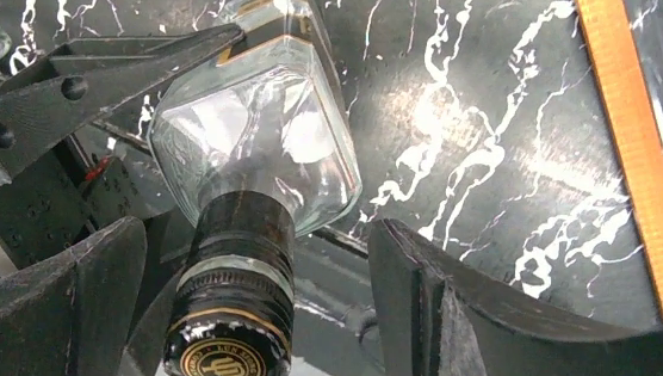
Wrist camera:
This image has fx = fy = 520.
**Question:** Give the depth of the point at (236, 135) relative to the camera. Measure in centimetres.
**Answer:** 18.2 cm

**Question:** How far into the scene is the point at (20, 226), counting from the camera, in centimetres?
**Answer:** 16.4 cm

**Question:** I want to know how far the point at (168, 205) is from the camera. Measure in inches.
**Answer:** 17.4 in

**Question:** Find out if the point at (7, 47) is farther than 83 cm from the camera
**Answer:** no

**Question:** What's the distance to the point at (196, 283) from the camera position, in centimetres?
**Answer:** 13.7 cm

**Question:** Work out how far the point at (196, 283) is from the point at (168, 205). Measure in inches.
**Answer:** 12.8 in

